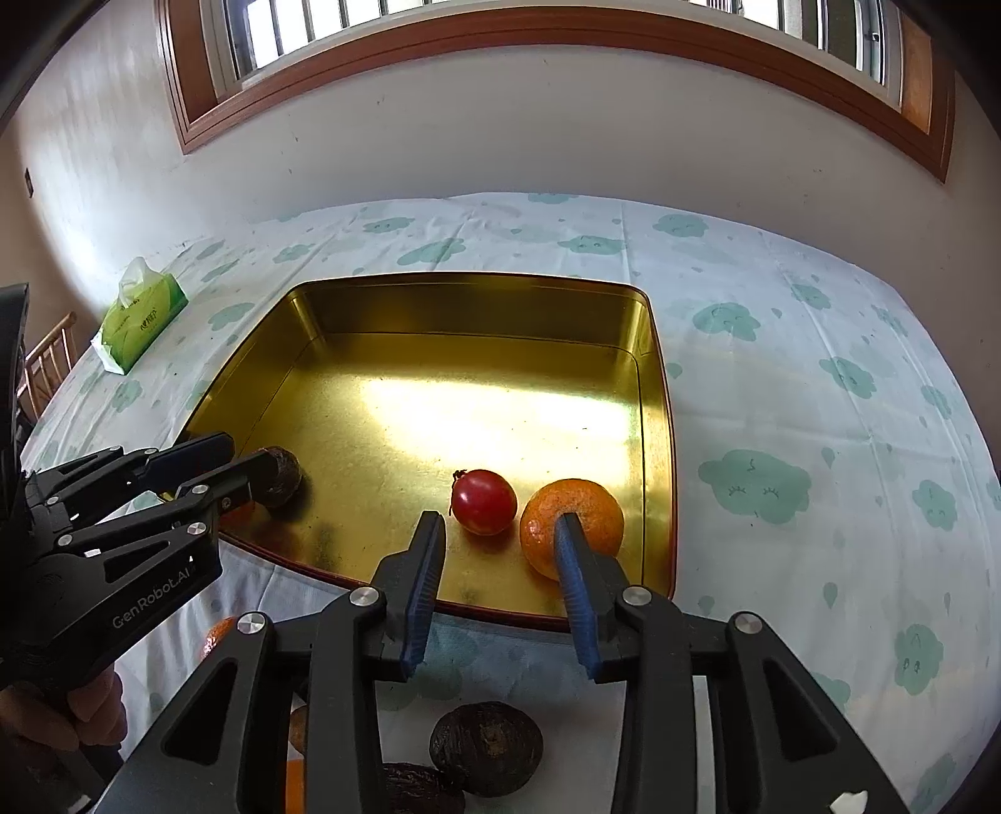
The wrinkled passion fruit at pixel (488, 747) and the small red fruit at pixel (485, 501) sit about 9.5 cm from each other.
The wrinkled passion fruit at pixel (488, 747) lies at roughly 9.3 cm from the camera.
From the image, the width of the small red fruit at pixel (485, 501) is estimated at 2.7 cm.
